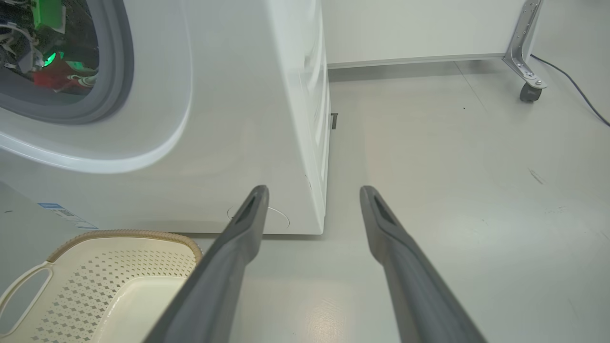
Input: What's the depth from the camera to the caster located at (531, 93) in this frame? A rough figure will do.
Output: 24 in
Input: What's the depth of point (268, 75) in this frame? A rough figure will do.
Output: 8 in
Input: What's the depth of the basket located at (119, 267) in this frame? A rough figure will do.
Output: 16 in
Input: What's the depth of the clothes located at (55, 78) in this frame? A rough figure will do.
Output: 11 in
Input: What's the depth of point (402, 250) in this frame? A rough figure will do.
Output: 3 in
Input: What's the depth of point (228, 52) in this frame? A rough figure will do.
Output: 7 in
